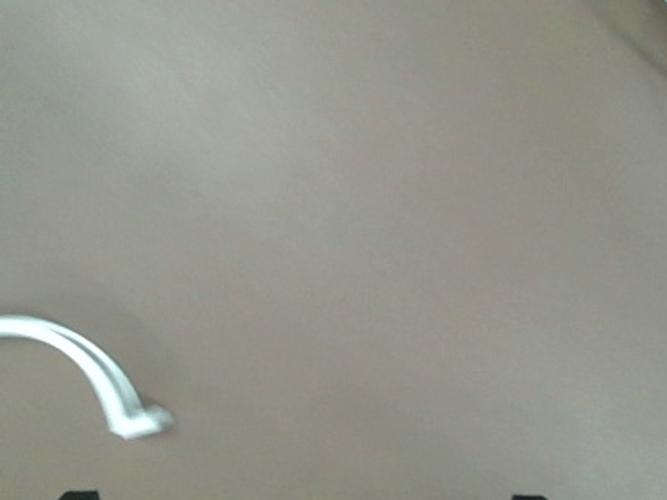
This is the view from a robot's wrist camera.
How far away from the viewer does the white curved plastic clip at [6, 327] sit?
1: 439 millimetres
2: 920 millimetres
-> 1
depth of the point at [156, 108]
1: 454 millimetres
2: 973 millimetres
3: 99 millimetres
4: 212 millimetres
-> 1
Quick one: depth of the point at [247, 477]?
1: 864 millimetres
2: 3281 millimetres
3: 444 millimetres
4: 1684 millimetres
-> 3
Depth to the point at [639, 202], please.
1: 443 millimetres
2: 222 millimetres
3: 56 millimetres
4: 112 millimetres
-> 1
